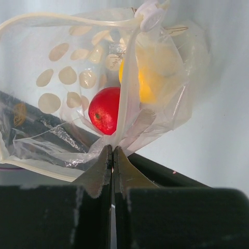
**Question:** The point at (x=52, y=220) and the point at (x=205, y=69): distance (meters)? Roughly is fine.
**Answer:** Estimated: 0.28 m.

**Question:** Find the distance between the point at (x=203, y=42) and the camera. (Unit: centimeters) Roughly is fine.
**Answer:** It's roughly 26 cm from the lens.

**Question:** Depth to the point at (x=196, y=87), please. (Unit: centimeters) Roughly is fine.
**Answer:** About 28 cm.

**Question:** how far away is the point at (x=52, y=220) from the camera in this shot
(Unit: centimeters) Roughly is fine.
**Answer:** 3 cm from the camera.

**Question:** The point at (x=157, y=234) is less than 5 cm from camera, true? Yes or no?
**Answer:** yes

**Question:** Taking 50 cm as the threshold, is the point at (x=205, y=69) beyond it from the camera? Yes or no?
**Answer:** no

